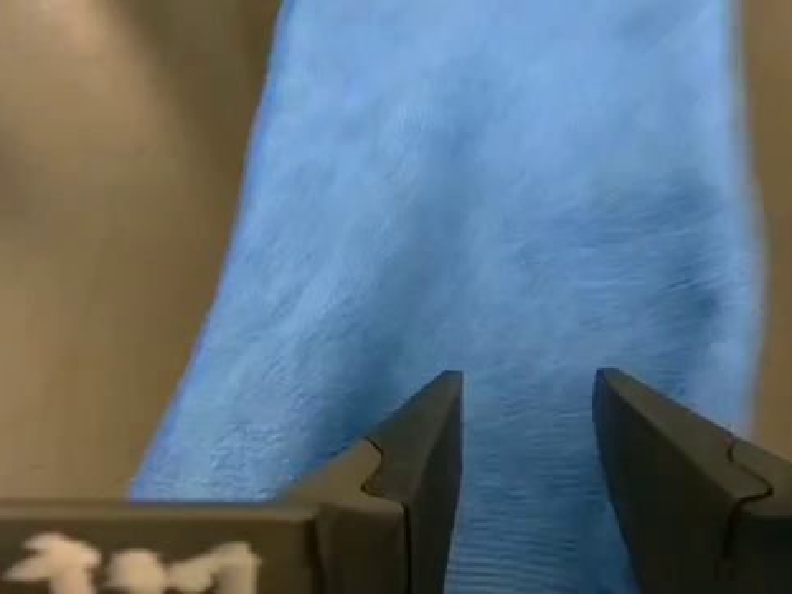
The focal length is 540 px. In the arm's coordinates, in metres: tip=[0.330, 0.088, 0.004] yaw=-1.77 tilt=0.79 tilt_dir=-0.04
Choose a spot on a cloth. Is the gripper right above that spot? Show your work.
Cloth: at (507, 182)
Spot straight below the gripper: (531, 407)
Error right in the picture ≈ -0.004 m
Error up in the picture ≈ 0.061 m
Picture right, in the arm's axes = (cos(yaw), sin(yaw)) = (cos(-1.77), sin(-1.77)) = (-0.198, -0.980)
Picture up, in the arm's axes = (-sin(yaw), cos(yaw)) = (0.980, -0.198)
Move = error right × picture right + error up × picture up = -0.004 × (-0.198, -0.980) + 0.061 × (0.980, -0.198) = (0.061, -0.008) m
Goal = tip + move = (0.330, 0.088) + (0.061, -0.008) = (0.391, 0.080) m
Distance to move = √(0.061² + (-0.008)²) = 0.062 m
Lined up (within 0.02 m)? 0.062 ≥ 0.02, so no
